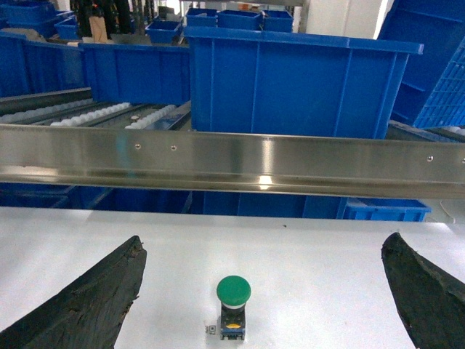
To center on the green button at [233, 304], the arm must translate left.
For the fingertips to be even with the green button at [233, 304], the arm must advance 12.7 centimetres.
